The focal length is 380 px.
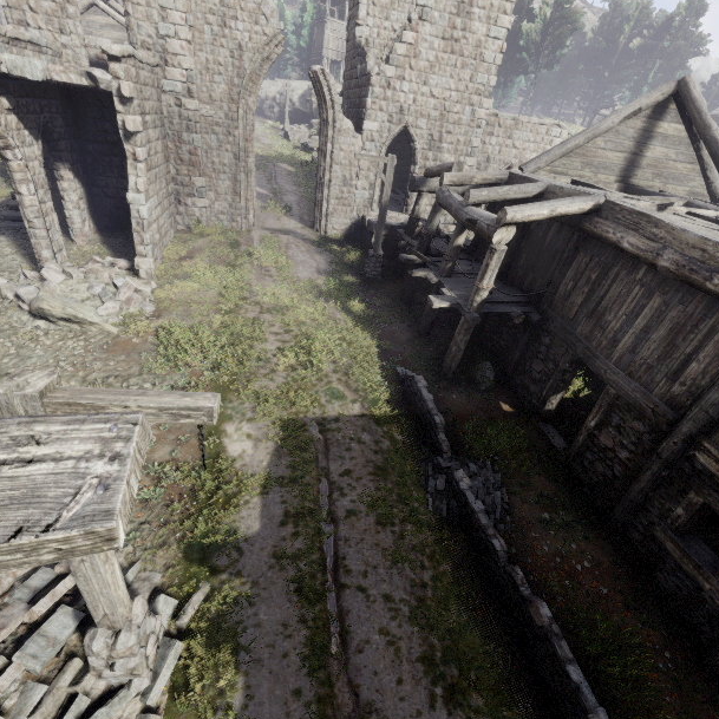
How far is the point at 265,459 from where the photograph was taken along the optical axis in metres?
8.19

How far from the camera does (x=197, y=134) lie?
15.8 metres

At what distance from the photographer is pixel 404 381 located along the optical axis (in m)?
11.0

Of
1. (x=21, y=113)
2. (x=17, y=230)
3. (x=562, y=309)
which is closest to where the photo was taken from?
(x=562, y=309)

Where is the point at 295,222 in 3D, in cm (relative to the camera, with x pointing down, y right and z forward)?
(-729, -341, 2020)

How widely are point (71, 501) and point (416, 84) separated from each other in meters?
20.8

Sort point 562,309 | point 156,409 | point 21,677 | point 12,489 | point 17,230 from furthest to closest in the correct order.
1. point 17,230
2. point 562,309
3. point 21,677
4. point 156,409
5. point 12,489

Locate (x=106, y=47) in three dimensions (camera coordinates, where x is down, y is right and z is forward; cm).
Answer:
(-852, -692, 1038)

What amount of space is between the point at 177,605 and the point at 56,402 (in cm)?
473

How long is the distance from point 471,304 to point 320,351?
458 cm

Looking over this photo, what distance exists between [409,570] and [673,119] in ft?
54.3

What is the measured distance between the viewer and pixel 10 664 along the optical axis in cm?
454

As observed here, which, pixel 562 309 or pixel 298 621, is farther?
pixel 562 309

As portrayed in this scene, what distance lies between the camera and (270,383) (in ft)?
32.7

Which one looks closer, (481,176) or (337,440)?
(337,440)

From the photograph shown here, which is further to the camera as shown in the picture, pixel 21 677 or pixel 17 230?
pixel 17 230

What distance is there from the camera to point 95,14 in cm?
2136

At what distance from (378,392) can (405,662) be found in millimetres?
6204

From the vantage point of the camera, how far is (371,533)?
722cm

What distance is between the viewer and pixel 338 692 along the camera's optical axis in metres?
5.27

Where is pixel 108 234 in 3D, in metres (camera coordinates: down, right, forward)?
(-5.42, -10.91, 16.35)

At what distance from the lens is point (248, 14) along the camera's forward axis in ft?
47.9

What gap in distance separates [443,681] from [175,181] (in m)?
19.1
